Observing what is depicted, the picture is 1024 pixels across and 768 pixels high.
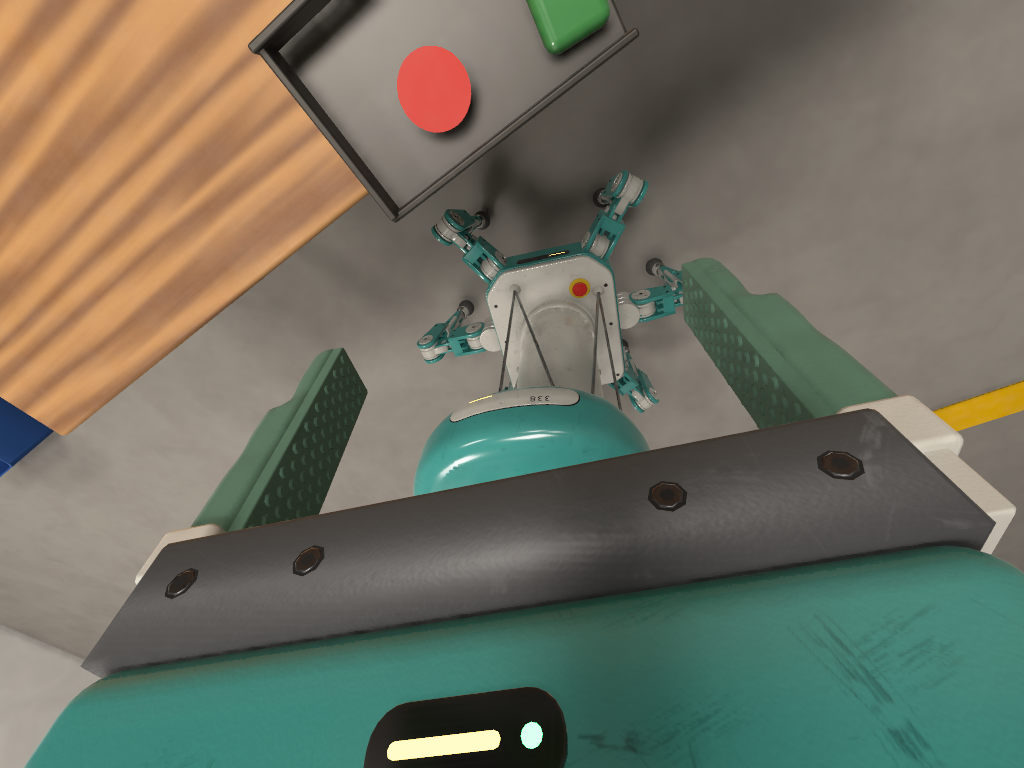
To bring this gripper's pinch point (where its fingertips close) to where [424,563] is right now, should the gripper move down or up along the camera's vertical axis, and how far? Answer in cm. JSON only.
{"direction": "down", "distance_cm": 4.0}

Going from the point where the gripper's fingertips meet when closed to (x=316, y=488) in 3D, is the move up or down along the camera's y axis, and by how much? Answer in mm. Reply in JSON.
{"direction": "down", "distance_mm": 44}

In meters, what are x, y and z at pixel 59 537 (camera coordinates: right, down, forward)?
(-2.293, 0.778, 2.317)

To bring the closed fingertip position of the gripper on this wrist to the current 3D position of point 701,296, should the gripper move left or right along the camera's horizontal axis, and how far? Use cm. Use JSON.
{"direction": "right", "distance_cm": 5.2}

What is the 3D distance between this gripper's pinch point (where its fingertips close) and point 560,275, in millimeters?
902

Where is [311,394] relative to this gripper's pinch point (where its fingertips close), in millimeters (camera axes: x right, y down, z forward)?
(-58, 20, -20)

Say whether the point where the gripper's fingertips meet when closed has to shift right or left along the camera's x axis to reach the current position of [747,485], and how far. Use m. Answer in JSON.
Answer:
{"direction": "right", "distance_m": 0.029}

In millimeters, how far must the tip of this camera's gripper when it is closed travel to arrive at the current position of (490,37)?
289

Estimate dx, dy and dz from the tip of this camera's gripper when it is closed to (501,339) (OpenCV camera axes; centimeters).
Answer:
(-2.6, -9.3, 97.6)

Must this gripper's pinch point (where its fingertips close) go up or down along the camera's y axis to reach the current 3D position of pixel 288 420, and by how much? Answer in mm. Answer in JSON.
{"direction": "down", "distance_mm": 27}

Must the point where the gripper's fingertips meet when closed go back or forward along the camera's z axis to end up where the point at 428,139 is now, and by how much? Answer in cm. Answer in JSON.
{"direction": "forward", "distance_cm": 20.3}

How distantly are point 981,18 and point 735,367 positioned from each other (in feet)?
4.669

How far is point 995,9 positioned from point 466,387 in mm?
1513

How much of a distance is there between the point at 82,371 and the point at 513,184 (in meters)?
0.949

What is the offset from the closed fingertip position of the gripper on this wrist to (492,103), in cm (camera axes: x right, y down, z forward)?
(-1.5, -19.5, 19.5)

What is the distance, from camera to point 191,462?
1906 millimetres

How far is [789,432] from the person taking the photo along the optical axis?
0.202ft

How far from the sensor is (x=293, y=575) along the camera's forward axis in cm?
6.4

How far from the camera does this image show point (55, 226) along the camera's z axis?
0.520 metres

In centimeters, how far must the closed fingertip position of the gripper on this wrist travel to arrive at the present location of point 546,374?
61.5
